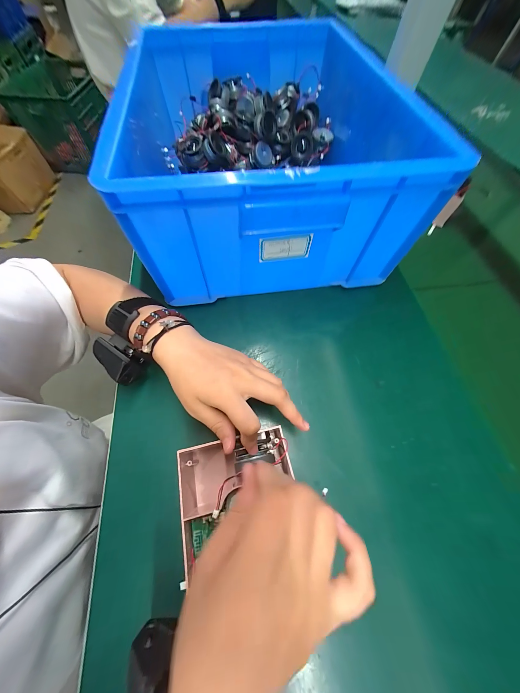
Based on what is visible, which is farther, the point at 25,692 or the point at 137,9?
the point at 137,9

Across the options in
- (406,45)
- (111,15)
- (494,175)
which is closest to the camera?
(406,45)

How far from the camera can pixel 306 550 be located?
109 millimetres

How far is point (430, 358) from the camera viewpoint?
1.116ft

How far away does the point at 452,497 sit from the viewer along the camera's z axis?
233 mm

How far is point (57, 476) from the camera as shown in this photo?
7.81 inches

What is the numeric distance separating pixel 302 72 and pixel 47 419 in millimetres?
672

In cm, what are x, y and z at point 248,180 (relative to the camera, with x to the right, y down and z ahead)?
(-0.9, -13.7, 18.2)

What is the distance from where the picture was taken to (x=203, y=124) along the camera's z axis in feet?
1.363

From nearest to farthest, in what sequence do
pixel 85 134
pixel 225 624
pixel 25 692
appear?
pixel 225 624
pixel 25 692
pixel 85 134

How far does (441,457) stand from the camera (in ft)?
0.822

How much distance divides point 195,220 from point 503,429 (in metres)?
0.565

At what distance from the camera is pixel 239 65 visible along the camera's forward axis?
44.9 centimetres

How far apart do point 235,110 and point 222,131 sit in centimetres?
4.8

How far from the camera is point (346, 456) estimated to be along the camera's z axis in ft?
0.800

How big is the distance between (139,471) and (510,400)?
58.2 cm

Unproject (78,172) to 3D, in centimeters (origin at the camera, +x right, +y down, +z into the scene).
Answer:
(-141.6, -135.4, 172.3)

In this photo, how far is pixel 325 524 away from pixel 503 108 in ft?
3.636

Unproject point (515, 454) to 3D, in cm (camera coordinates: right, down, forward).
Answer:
(41.5, 17.6, 35.9)

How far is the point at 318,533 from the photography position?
11.6cm

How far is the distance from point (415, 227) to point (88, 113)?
7.986 feet

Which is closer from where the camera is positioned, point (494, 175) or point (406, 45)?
point (406, 45)
